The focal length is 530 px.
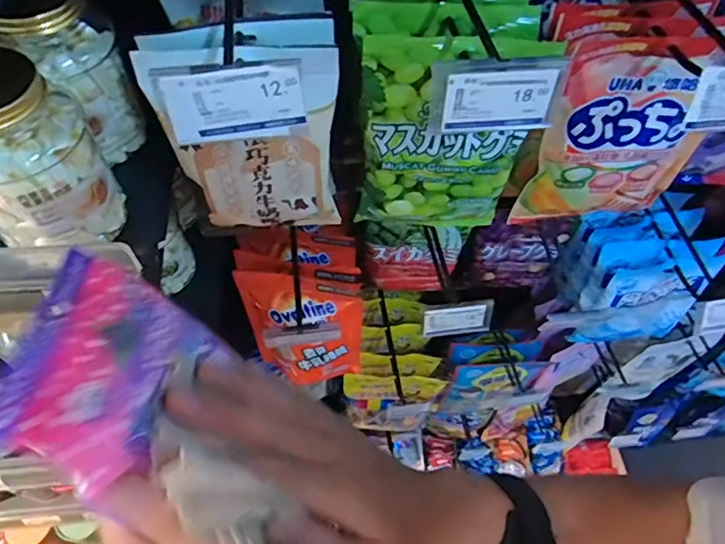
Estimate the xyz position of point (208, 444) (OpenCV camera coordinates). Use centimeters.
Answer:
(-7.2, 8.1, 25.1)

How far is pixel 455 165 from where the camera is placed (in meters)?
0.45

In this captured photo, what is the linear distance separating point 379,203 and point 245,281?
0.782ft

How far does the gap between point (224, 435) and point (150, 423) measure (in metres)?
0.04

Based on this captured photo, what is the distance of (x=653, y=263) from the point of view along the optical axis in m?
0.69

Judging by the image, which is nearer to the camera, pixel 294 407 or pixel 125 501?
pixel 125 501

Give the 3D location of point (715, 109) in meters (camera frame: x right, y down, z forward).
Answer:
(0.224, -0.103, 0.334)

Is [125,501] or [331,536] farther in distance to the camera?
[331,536]

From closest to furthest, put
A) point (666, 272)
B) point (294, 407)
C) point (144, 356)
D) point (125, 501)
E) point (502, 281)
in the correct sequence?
point (125, 501), point (144, 356), point (294, 407), point (666, 272), point (502, 281)

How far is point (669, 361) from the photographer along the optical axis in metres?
0.97

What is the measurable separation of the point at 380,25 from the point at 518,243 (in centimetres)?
42.7

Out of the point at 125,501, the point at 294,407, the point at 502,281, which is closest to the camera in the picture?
the point at 125,501

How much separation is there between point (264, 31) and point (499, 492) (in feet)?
1.19

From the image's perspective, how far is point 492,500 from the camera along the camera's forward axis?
0.35m

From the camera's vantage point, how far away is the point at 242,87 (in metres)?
0.30

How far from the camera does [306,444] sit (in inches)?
11.41

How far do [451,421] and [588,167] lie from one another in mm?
861

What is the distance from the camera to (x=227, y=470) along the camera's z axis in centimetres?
24.3

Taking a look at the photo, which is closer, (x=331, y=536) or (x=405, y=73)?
(x=331, y=536)

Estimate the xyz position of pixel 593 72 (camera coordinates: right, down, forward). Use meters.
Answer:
(0.180, -0.155, 0.411)

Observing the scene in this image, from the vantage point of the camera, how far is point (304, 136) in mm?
407

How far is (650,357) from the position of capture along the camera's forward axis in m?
0.98

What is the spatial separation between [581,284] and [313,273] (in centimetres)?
41.6
